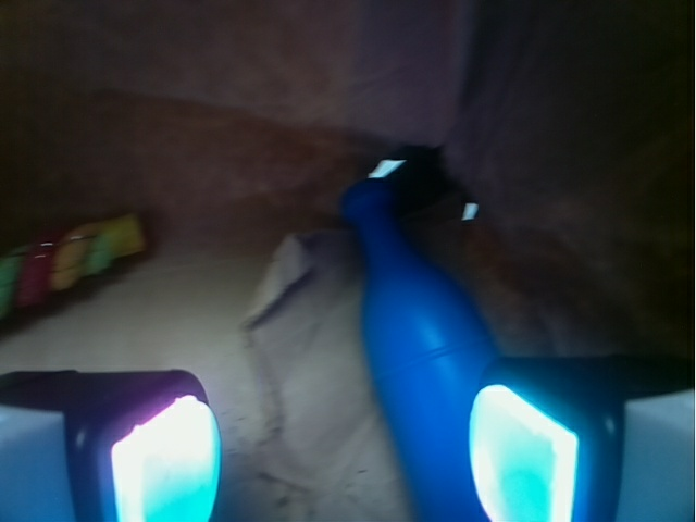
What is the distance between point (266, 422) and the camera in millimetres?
101

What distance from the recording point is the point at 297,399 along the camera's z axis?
10.4cm

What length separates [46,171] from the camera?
105mm

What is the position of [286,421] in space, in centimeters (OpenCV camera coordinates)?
(-1.3, 4.5, 10.2)

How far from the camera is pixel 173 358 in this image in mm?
104

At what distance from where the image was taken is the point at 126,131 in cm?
10.8

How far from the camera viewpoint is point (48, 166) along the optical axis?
0.105 m

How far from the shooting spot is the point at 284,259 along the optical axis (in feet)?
0.344

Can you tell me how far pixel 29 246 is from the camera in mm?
101
